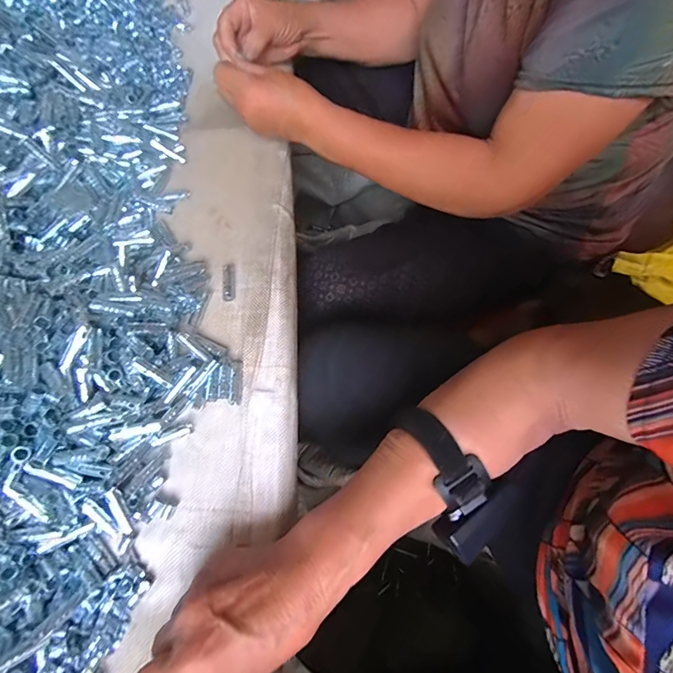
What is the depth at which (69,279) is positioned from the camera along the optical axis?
376 millimetres

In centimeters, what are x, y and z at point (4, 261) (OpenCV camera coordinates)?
(-31.5, -7.1, 37.0)

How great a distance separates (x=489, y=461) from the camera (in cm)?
26.3

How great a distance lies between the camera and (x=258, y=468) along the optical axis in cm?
33.4

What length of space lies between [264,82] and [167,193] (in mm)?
164

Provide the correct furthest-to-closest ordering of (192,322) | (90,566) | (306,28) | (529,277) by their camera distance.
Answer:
(529,277) > (306,28) > (192,322) > (90,566)

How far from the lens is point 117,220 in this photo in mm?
418

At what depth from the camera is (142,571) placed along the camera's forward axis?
1.024 feet

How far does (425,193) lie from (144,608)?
452 millimetres

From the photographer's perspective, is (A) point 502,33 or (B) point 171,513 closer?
(B) point 171,513

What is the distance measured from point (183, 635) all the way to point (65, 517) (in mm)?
140

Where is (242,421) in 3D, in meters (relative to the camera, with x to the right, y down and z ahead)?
(-0.085, 0.076, 0.350)

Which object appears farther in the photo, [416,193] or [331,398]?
[416,193]

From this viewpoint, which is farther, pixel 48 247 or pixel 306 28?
pixel 306 28

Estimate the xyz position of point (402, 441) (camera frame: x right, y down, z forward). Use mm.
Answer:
(47, 75, 278)

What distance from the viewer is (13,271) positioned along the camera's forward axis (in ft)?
1.213

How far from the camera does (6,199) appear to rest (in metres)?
0.386

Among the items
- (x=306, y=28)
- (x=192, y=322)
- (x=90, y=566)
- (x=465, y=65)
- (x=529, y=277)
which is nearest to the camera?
(x=90, y=566)

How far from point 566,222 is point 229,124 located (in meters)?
0.447

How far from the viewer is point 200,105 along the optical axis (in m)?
0.514

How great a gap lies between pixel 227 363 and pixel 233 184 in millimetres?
229

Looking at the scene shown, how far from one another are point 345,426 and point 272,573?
0.503 ft

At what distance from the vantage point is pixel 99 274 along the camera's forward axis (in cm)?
39.0
